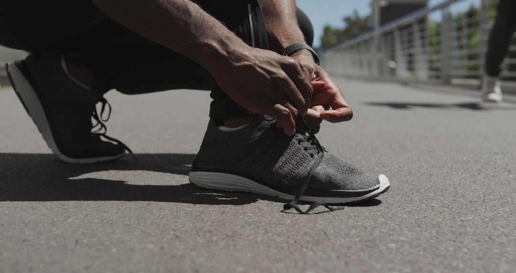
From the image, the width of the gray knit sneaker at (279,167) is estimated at 0.115 m.
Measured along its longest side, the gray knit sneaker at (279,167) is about 0.283 m.
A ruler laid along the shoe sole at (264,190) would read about 0.292 m.
